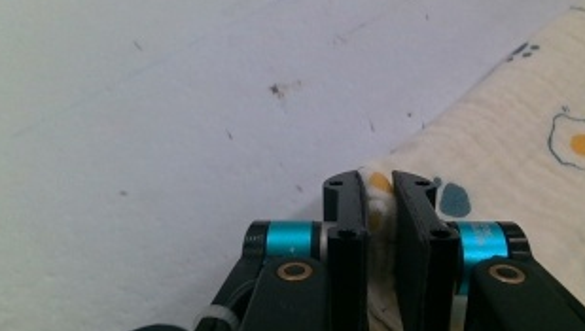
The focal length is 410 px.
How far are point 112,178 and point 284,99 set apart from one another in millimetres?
66

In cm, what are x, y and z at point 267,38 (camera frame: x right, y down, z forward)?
(-1.0, -5.3, 17.9)

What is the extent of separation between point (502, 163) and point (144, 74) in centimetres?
13.2

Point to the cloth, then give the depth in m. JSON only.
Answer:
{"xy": [540, 150], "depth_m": 0.126}

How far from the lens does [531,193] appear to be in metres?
0.11

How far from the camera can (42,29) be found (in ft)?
0.57

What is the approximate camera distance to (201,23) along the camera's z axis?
0.18 m

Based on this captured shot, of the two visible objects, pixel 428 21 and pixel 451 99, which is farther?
pixel 428 21

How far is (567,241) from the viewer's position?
0.10 meters

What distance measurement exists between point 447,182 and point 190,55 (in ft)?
0.37

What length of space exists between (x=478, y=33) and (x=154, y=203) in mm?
161

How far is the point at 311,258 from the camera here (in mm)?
73

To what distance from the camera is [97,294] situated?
0.386 feet

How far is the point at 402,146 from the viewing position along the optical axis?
0.453 ft

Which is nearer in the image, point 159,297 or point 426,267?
point 426,267

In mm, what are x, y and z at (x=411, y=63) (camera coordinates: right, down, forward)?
(52, -44, 175)

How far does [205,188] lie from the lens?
13.7 centimetres

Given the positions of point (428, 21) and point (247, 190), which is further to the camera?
point (428, 21)
